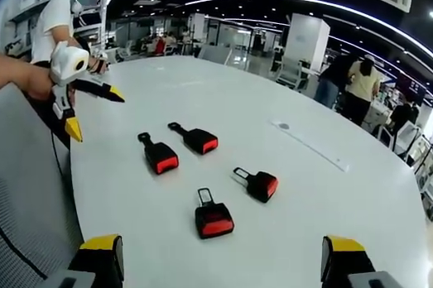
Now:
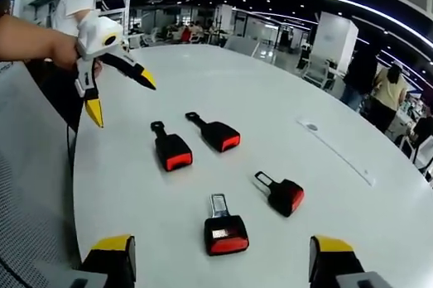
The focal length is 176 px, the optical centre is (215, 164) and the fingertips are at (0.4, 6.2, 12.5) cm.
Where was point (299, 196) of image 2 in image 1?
[273, 184]
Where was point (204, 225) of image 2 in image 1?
[195, 213]
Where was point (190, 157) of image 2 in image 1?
[177, 160]
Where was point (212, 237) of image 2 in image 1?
[202, 222]
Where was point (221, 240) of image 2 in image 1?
[210, 223]
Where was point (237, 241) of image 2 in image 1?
[224, 223]
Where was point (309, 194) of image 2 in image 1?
[282, 182]
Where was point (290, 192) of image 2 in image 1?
[265, 182]
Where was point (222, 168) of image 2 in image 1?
[204, 168]
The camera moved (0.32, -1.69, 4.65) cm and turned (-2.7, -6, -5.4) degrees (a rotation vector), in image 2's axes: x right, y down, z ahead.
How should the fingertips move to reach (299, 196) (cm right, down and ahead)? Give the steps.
Match in image 1: (273, 184)
Lens distortion: too large to triangulate
Estimated depth ≈ 25.1 cm
Right of the camera ≈ 13.1 cm
Down from the camera ≈ 5.0 cm
Offset = (right, down, depth) - fingertips = (13.1, 5.0, 25.1) - (0.4, 6.2, 12.5) = (12.7, -1.2, 12.6) cm
Between the fingers? no
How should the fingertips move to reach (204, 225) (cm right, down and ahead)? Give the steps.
Match in image 1: (195, 213)
Lens distortion: small
With the camera's turn undone = (195, 213) rotated by (2.7, 6, 5.4) degrees = (210, 203)
Disparity in y = 203 - 225 = -22 px
Pixels from centre = 203 - 164 = 39 px
Depth = (focal length · move down - pixels from centre · move ahead) / disparity = (176 · (-1.69) - 39 · 4.65) / (-22) = (-297.44 - 181.35) / (-22) = -478.79 / (-22) = 21.8 cm
Right of the camera ≈ -1.4 cm
Down from the camera ≈ 7.8 cm
Offset = (right, down, depth) - fingertips = (-1.4, 7.8, 21.8) - (0.4, 6.2, 12.5) = (-1.8, 1.6, 9.3) cm
Between the fingers? no
